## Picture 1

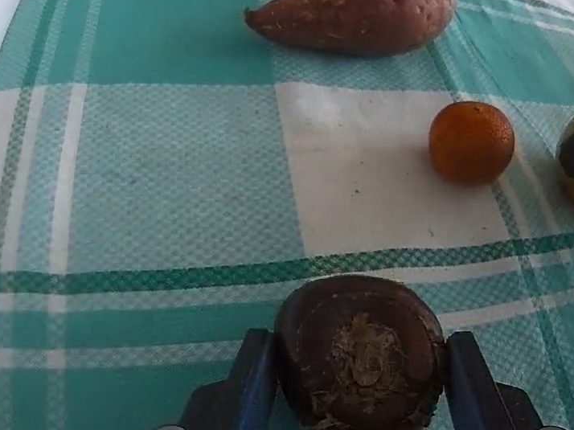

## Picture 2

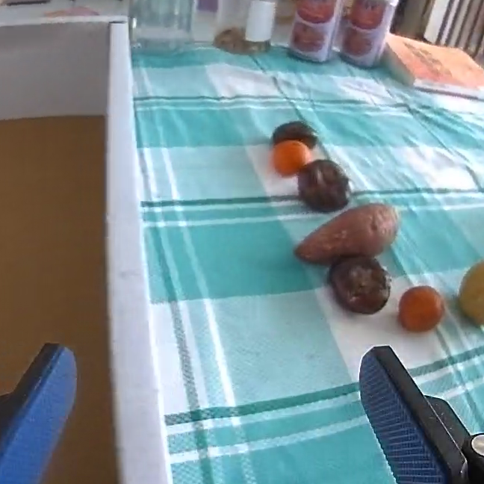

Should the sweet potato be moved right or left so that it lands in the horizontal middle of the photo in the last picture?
left
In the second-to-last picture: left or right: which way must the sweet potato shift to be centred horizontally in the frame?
left
